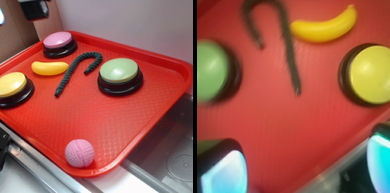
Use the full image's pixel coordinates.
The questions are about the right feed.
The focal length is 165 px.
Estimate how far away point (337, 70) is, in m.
0.238
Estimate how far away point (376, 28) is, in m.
0.238
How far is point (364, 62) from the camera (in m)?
0.204
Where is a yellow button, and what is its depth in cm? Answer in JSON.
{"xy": [375, 74], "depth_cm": 20.3}
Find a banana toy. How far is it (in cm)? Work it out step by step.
Pixel: (324, 25)
Edge pixels: (294, 35), (356, 18)
Apparent size = √((356 - 294)² + (35 - 18)²) = 64 px
Actual size ≈ 9.2 cm
Distance from the camera = focal length · actual size / apparent size = 165 · 9.2 / 64 = 23.7 cm
